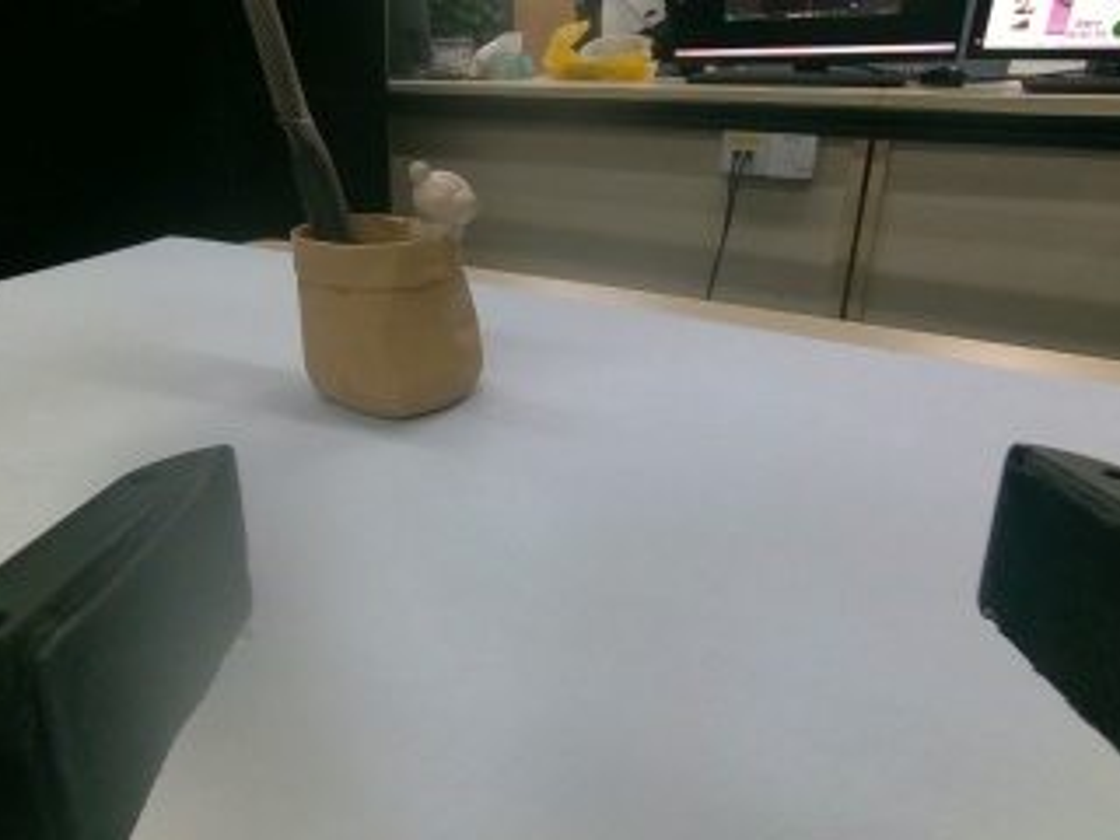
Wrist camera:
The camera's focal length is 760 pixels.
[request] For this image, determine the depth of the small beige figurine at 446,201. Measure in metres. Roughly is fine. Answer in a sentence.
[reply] The distance from the camera to the small beige figurine at 446,201 is 0.32 metres.
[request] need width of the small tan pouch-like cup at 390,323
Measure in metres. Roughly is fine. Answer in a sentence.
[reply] The estimated width of the small tan pouch-like cup at 390,323 is 0.07 metres.
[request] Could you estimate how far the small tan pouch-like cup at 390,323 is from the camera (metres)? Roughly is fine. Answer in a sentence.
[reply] The depth of the small tan pouch-like cup at 390,323 is 0.32 metres.
